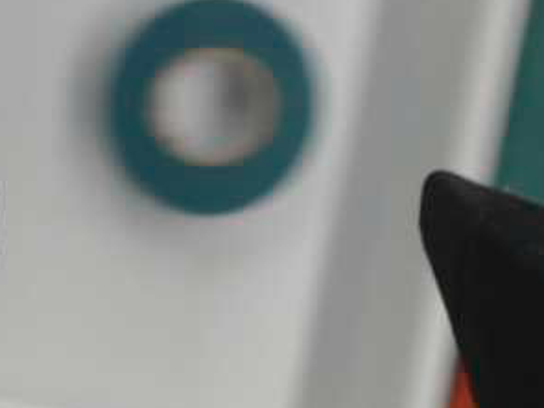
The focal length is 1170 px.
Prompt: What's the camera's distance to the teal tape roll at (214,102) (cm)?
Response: 39.6 centimetres

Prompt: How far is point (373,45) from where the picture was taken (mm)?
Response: 400 millimetres

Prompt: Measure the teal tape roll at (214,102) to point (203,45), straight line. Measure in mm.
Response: 23 millimetres

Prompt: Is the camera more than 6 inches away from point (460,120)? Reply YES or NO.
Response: YES

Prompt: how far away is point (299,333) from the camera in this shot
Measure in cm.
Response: 40.6 centimetres

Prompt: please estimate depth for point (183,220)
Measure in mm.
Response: 402 millimetres

